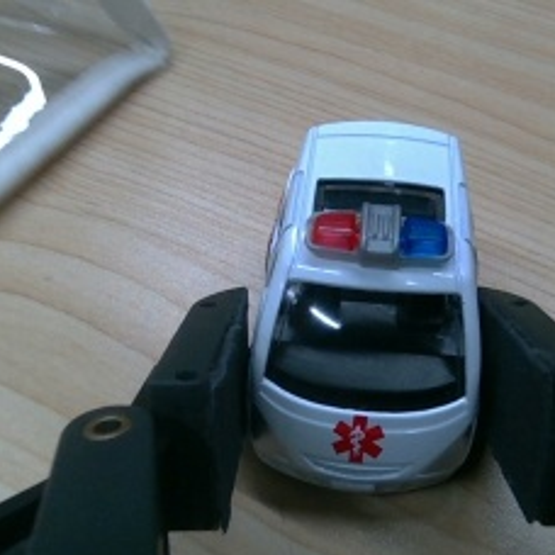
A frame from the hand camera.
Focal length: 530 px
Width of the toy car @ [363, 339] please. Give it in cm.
About 3.3 cm.
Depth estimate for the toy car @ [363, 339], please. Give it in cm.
8.1 cm, roughly.
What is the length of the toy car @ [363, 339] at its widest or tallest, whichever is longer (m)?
0.063 m or so.
